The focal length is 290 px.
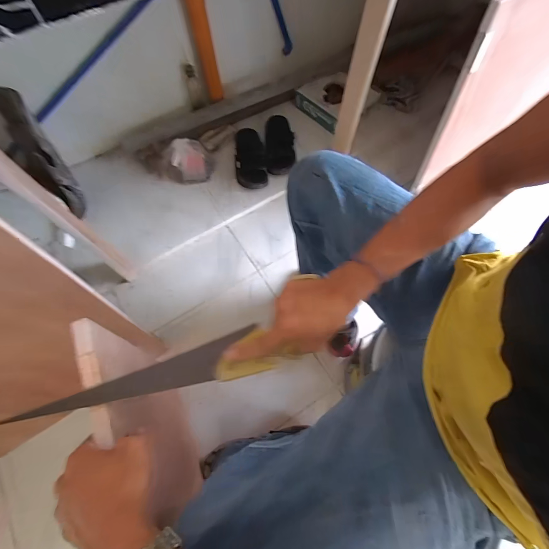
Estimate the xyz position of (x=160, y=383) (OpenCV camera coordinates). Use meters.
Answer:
(-0.136, 0.130, 0.344)

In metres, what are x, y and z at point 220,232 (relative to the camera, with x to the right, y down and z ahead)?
(-0.175, -0.136, 0.921)

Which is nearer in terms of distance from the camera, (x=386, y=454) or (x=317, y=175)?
(x=386, y=454)

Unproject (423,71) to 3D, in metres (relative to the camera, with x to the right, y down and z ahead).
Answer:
(0.537, -0.729, 1.033)

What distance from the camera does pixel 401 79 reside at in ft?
3.368

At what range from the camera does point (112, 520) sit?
246mm

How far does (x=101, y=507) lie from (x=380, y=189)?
521 millimetres

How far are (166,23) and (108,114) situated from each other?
349 millimetres

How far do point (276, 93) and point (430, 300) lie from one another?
0.919m

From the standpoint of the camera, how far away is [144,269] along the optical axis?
869 millimetres

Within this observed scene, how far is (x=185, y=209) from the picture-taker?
929 millimetres

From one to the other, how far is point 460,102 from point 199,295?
0.827 m

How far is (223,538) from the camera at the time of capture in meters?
0.263

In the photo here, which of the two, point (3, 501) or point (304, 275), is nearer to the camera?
point (304, 275)

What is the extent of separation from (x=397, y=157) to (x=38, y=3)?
108.9 cm

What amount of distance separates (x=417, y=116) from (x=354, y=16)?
0.425 meters

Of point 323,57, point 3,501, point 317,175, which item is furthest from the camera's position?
point 323,57

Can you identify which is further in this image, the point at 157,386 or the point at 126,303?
the point at 126,303

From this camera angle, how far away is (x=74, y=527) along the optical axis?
0.814 feet

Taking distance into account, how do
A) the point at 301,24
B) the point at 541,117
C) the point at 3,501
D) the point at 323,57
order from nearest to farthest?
the point at 541,117 < the point at 3,501 < the point at 301,24 < the point at 323,57

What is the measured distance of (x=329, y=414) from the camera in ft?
1.209

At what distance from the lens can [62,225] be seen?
57.4 centimetres

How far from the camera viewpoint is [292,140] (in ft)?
3.133
